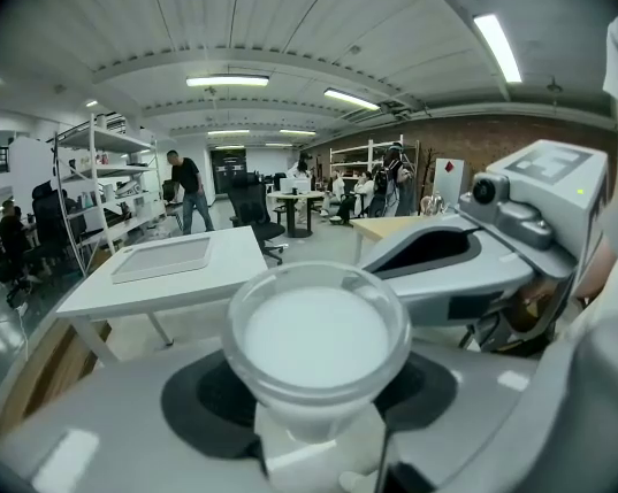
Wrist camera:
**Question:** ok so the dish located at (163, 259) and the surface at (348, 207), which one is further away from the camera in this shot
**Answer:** the surface at (348, 207)

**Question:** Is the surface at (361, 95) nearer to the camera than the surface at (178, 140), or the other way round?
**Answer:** the surface at (361, 95)

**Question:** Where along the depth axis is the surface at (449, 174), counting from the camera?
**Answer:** 7.5 feet

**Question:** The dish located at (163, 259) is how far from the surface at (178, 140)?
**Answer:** 22.3 feet

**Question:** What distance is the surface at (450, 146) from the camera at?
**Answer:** 8.2 feet

